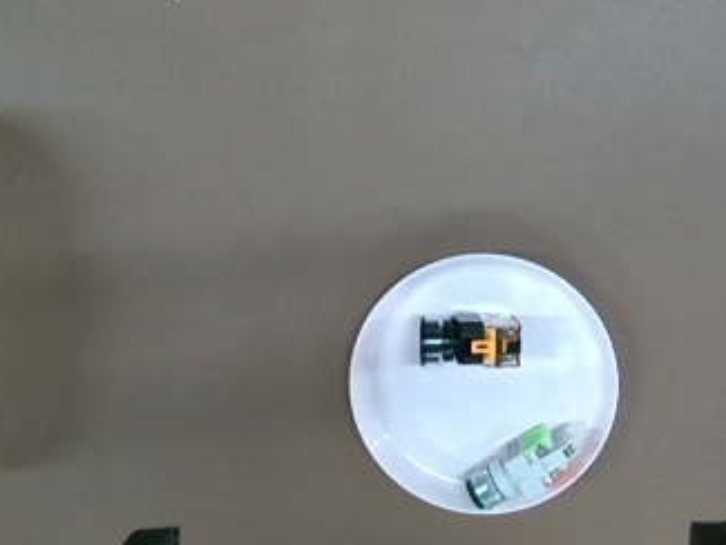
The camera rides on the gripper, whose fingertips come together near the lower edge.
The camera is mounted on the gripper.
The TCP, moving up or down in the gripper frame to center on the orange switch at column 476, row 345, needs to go 6.4 cm down.
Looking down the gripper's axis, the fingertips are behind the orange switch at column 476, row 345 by 39.6 cm.
